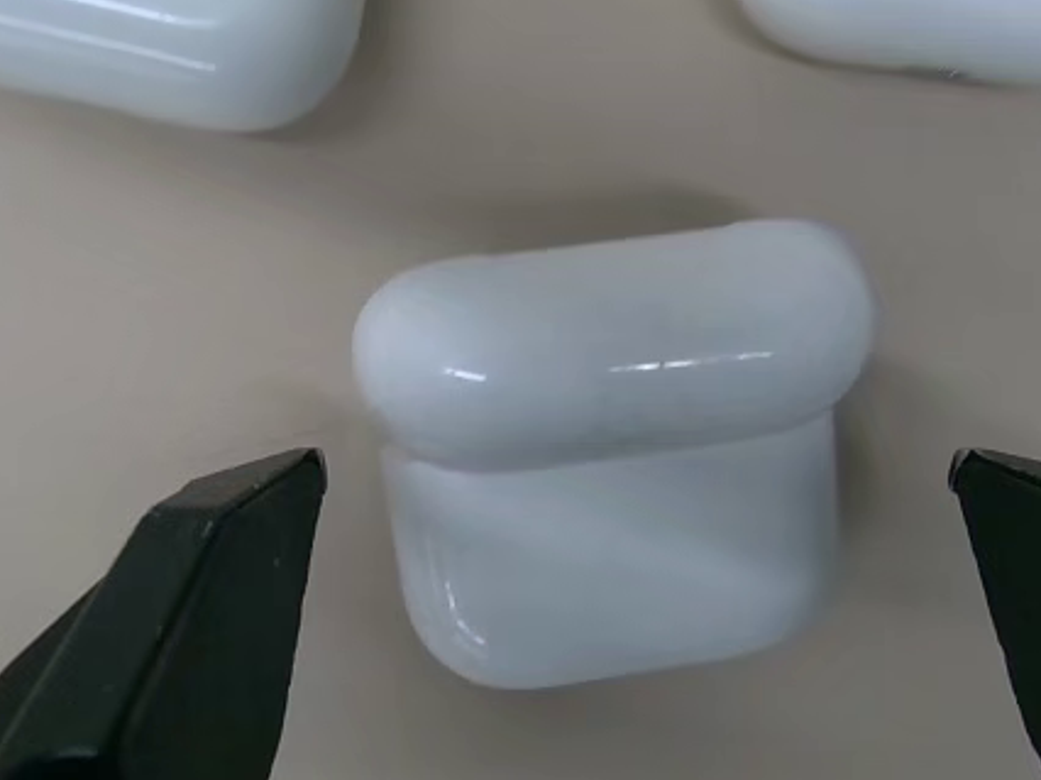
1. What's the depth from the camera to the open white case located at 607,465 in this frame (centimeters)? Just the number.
10.0
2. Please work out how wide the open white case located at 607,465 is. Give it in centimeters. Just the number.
4.8
